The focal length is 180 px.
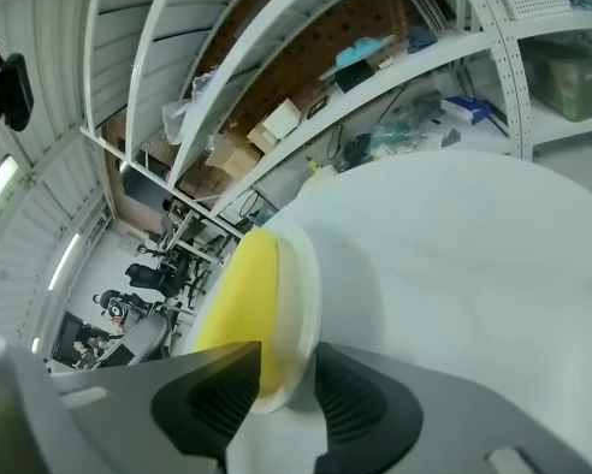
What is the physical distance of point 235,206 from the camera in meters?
2.238

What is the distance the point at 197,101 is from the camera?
686mm

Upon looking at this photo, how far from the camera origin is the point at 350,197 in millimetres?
169

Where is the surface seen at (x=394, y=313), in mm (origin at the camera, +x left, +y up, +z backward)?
(-56, -42, -91)

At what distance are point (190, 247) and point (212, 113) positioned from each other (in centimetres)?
176.0

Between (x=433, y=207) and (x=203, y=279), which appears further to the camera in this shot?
(x=203, y=279)

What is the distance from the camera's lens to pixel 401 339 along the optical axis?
0.080 metres

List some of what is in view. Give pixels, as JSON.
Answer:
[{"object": "table", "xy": [477, 274]}, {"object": "corn", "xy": [241, 297]}, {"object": "plate", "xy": [306, 279]}]

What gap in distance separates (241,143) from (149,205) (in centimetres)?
187.4

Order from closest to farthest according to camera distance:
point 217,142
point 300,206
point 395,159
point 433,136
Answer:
point 395,159
point 300,206
point 433,136
point 217,142

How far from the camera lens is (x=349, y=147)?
1.101 m

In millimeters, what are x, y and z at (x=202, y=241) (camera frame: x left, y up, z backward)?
(1813, -59, -3291)

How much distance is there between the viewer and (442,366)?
5.9cm

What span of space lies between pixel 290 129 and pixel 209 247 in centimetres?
287.4

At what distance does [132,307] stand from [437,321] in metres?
3.065

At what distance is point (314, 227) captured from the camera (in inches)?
7.28

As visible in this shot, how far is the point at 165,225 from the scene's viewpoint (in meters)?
2.339
